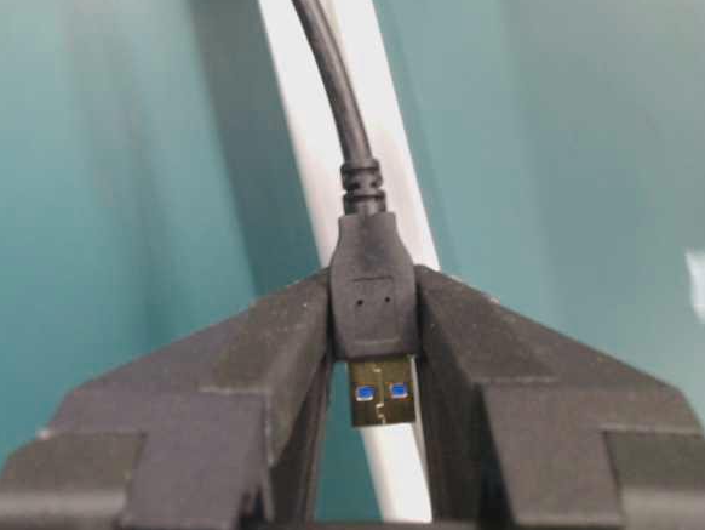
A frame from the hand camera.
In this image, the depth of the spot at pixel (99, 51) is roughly 0.231 m.
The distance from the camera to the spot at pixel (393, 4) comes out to 0.236 m.
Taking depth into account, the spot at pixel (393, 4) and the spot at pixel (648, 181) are 0.094 m apart.
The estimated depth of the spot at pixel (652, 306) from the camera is 0.228 m.
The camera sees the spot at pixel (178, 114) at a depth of 0.230 m.
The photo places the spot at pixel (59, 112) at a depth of 0.229 m.
